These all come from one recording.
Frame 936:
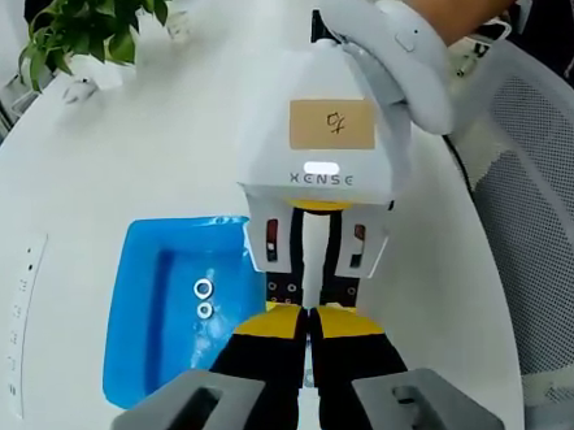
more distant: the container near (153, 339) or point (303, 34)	Point (303, 34).
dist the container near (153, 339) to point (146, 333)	0.9 centimeters.
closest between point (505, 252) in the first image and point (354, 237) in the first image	Point (354, 237) in the first image.
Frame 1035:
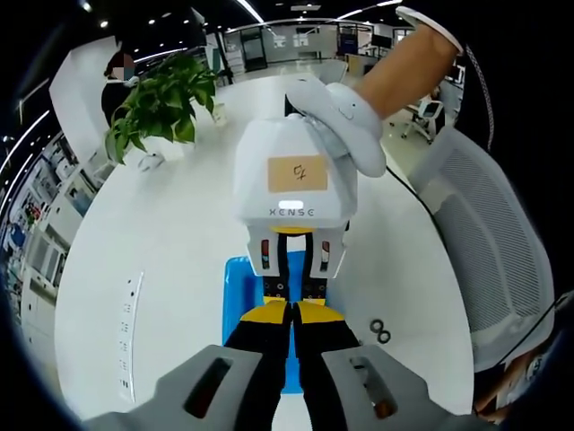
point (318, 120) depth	7.9 centimeters.
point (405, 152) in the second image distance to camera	161.5 centimeters.
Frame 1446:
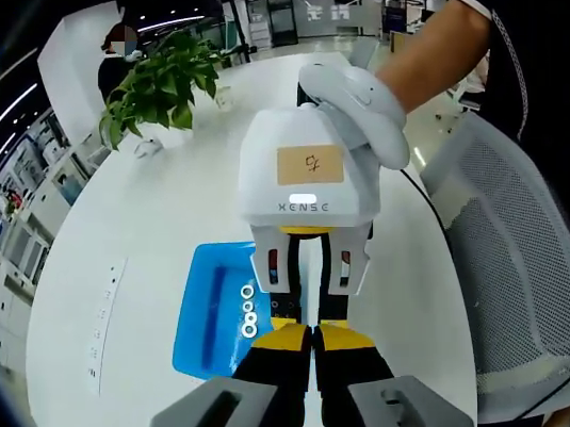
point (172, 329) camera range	26.3 centimeters.
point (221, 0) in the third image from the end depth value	85.7 centimeters.
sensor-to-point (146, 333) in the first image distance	21.4 centimeters.
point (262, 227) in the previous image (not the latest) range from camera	15.4 centimeters.
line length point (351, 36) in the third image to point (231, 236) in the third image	673.3 centimeters.
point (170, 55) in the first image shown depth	55.2 centimeters.
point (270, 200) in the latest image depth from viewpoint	8.4 centimeters.
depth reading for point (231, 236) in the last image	35.3 centimeters.
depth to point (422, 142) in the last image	161.8 centimeters.
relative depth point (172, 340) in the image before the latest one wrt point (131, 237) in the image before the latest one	-13.9 centimeters.
